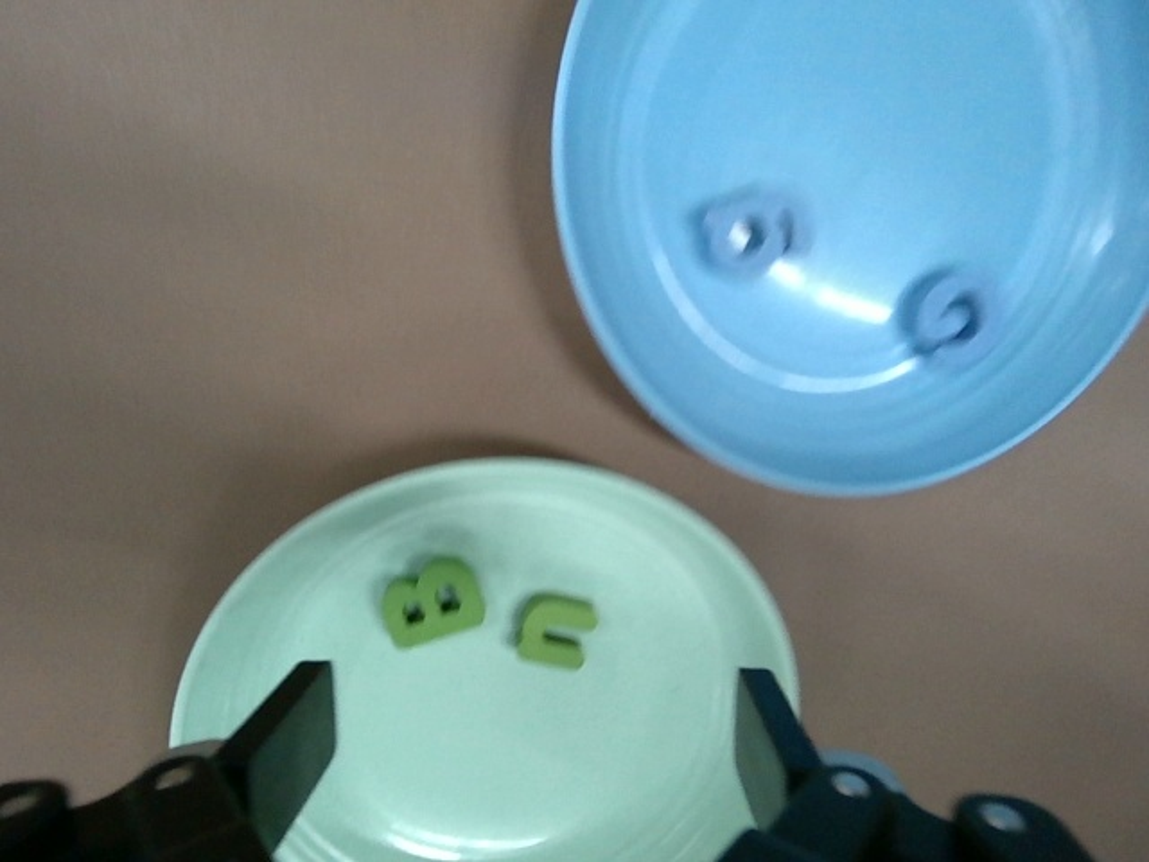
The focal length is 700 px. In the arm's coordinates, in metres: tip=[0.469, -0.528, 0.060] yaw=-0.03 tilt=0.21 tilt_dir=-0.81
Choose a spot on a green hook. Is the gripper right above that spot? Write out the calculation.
Green hook: pixel (550, 631)
Where the gripper would land: (519, 591)
Error right in the image ≈ 0.009 m
Error up in the image ≈ -0.016 m
Image right, in the arm's axes = (cos(yaw), sin(yaw)) = (cos(-0.03), sin(-0.03)) = (1.000, -0.030)
Image up, in the arm's axes = (-sin(yaw), cos(yaw)) = (0.030, 1.000)
Move = error right × image right + error up × image up = 0.009 × (1.000, -0.030) + (-0.016) × (0.030, 1.000) = (0.009, -0.016) m
Target = tip + move = (0.469, -0.528) + (0.009, -0.016) = (0.478, -0.544) m
Length of the move = √(0.009² + (-0.016)²) = 0.018 m
Lined up (within 0.02 m)? 0.018 < 0.02, so yes
